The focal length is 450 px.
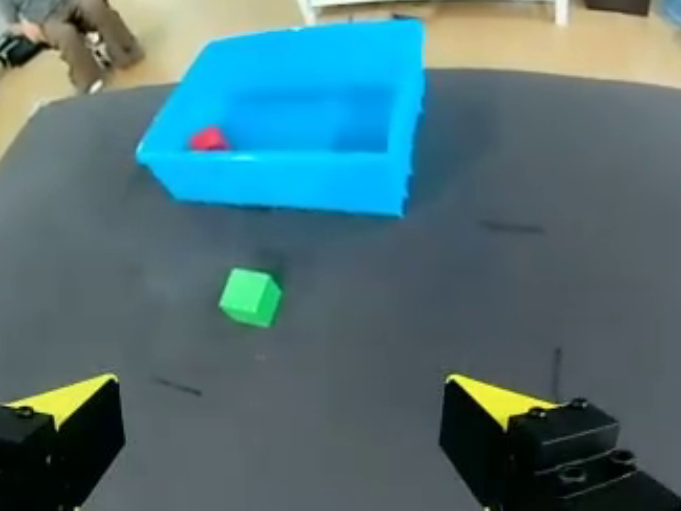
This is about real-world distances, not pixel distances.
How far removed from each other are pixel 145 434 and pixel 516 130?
0.387 metres

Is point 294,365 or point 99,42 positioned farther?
point 99,42

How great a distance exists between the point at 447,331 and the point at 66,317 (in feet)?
1.120

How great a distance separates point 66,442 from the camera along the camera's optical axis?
0.066 m

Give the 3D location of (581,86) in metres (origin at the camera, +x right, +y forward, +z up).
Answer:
(0.234, 0.357, 0.155)

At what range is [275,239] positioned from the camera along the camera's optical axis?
1.164 ft

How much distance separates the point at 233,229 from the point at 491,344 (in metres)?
0.228

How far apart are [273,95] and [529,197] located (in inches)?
10.94

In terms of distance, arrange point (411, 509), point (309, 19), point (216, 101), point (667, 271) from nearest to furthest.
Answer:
1. point (411, 509)
2. point (667, 271)
3. point (216, 101)
4. point (309, 19)

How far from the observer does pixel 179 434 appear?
287 mm

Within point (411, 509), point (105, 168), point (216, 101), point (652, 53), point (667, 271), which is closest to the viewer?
point (411, 509)

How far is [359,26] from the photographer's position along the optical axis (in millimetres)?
358

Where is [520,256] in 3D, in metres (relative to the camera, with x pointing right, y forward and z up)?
(0.127, 0.296, -0.002)

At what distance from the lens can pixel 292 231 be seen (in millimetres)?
355

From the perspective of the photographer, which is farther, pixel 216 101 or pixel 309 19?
pixel 309 19

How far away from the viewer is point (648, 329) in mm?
244

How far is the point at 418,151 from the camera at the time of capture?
0.365m

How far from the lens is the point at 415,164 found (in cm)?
35.9

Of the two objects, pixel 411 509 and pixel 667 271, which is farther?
pixel 667 271

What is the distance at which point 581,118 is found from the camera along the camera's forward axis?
34.0 cm

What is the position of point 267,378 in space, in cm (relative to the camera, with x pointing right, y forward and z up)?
(-4.9, 29.7, -8.5)

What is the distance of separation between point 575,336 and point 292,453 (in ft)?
0.647

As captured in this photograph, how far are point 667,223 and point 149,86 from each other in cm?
61.7
